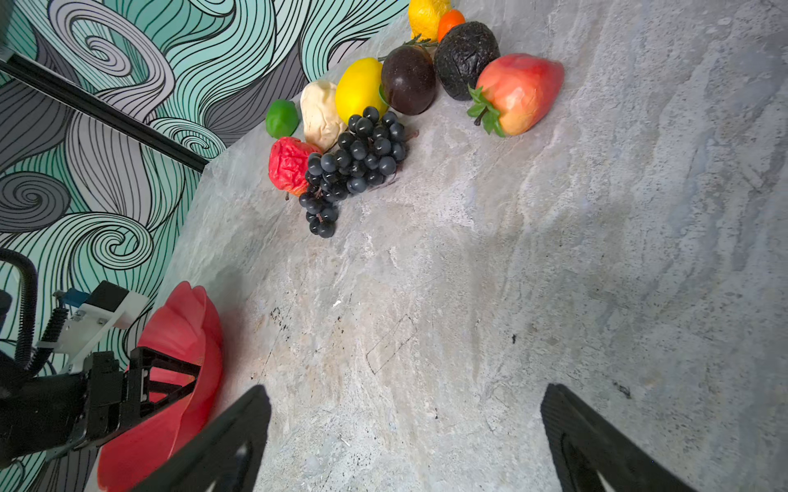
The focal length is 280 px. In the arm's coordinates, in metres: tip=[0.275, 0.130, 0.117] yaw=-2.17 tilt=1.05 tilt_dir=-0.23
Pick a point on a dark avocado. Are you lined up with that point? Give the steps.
Dark avocado: at (466, 52)
Where the gripper would land if lowered vertically: (496, 400)
Gap right in the image ≈ 0.028 m (as if seen from straight overhead; perspective puts the point's pixel left of the landing spot)
Gap up in the image ≈ 0.255 m
Image right, in the arm's axes = (cos(yaw), sin(yaw)) = (cos(-2.17), sin(-2.17)) = (-0.564, -0.826)
Image up, in the arm's axes = (-sin(yaw), cos(yaw)) = (0.826, -0.564)
Move = gap right × image right + gap up × image up = 0.028 × (-0.564, -0.826) + 0.255 × (0.826, -0.564) = (0.195, -0.167) m
Goal = tip + move = (0.275, 0.130) + (0.195, -0.167) = (0.470, -0.037) m
Distance to move = √(0.195² + (-0.167)²) = 0.257 m
Lined up (within 0.02 m)? 0.257 ≥ 0.02, so no
